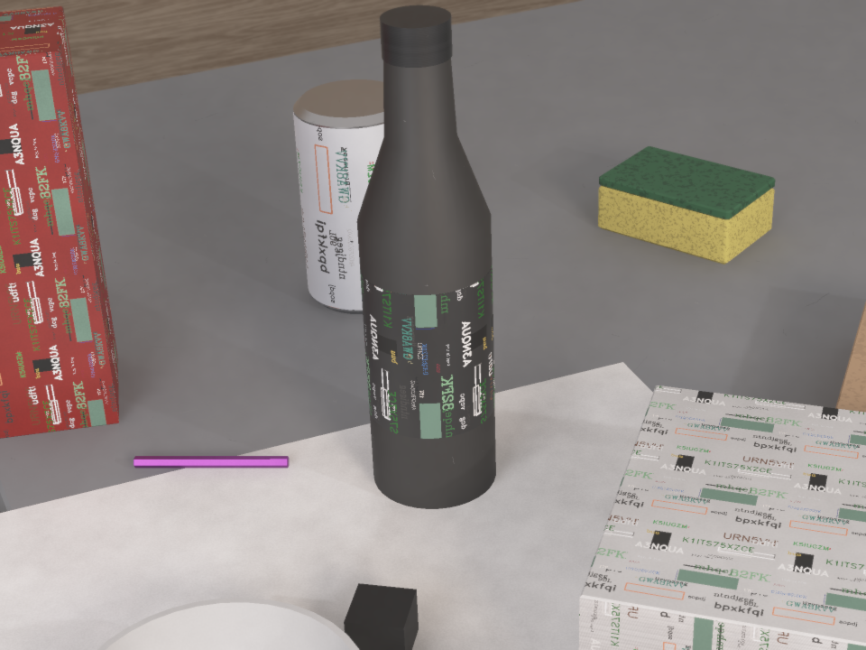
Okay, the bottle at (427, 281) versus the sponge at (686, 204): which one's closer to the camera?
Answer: The bottle
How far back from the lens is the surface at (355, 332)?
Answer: 89.4 cm
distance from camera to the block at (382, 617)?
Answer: 64.4 cm
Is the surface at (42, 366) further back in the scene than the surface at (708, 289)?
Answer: No
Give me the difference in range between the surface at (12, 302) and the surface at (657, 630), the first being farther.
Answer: 18.7 cm
